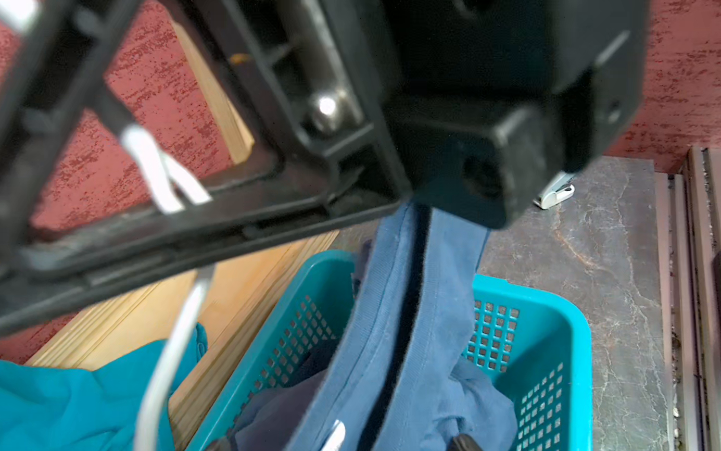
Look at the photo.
closer one? the point at <683, 154> / the point at <685, 218> the point at <685, 218>
Where along the depth axis is the point at <693, 123>, counting from the camera, in m? 0.552 metres
Estimate depth: the point at <74, 392>. (in m) 0.391 metres
Give the depth of the point at <267, 359> relative to the camera. (in m) 0.313 metres
